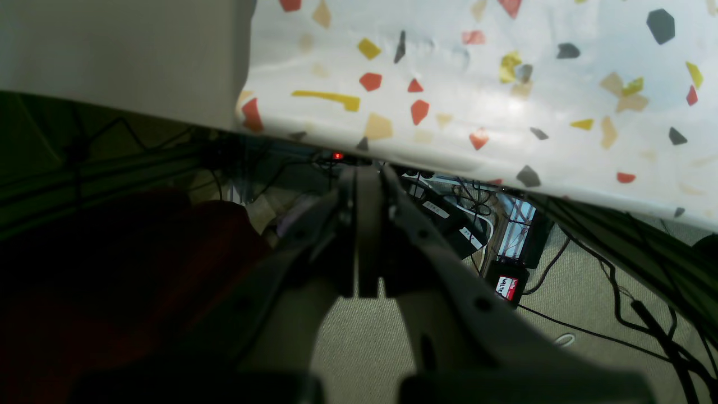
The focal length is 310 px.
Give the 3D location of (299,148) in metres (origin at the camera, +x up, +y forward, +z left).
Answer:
(0.158, 0.851, 0.183)

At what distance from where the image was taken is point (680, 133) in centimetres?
13.1

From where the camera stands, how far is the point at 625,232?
1.334 ft

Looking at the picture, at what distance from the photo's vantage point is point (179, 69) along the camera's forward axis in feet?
0.472

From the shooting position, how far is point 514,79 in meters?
0.130

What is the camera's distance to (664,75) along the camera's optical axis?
0.411ft

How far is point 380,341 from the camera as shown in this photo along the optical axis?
1115mm

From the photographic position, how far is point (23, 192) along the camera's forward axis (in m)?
0.407

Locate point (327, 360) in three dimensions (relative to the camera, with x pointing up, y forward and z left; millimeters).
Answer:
(-601, 1177, 143)

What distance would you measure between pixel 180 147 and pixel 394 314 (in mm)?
835

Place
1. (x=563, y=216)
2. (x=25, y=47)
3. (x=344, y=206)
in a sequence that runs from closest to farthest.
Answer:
(x=344, y=206) < (x=25, y=47) < (x=563, y=216)

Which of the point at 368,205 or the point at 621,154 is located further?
the point at 621,154

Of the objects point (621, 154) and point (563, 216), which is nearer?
point (621, 154)

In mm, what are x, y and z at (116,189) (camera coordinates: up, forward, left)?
(26, 522, 429)

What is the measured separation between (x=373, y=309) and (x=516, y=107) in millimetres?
1045

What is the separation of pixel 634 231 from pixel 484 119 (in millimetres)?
404

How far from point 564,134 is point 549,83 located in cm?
2.3

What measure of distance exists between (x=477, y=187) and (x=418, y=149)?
771 millimetres

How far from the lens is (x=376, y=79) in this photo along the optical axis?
0.429 ft

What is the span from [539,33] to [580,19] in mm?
16

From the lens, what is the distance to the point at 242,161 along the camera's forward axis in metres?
0.861

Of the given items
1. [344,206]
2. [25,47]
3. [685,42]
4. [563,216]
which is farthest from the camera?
[563,216]

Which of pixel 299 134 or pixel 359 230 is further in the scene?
pixel 299 134
